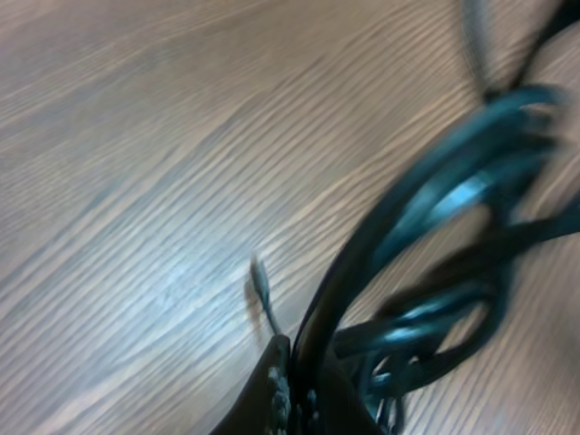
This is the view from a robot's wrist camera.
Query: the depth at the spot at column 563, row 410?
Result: 353 mm
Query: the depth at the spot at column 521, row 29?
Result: 530 mm
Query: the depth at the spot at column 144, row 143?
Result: 357 mm
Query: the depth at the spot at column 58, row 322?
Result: 296 mm
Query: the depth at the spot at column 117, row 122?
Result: 359 mm
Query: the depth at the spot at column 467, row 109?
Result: 455 mm
